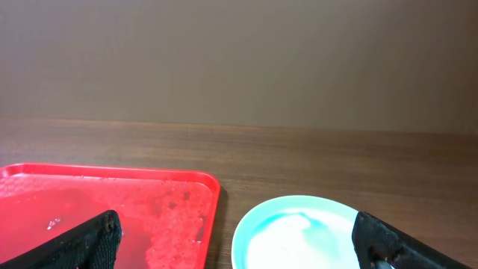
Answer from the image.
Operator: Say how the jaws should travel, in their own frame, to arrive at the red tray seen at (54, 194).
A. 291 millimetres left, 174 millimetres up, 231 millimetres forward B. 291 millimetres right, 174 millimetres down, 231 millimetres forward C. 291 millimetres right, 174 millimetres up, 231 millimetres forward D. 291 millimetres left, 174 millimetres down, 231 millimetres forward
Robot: D.
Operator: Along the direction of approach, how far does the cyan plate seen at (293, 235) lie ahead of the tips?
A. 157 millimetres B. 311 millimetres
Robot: A.
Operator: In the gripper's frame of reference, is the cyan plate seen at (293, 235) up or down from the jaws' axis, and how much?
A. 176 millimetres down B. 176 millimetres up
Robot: A.
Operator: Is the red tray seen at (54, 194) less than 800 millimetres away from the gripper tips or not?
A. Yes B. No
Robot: A.
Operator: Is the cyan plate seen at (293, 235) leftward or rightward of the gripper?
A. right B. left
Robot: A.
